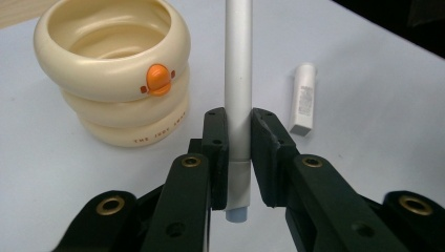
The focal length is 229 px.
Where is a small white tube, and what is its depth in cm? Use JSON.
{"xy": [304, 97], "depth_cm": 24.3}
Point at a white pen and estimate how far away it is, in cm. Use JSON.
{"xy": [237, 79], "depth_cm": 9.0}
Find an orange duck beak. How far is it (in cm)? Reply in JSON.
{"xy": [159, 80], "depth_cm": 14.3}
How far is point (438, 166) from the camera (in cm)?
24.5
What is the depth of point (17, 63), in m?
0.24
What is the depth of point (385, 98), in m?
0.29
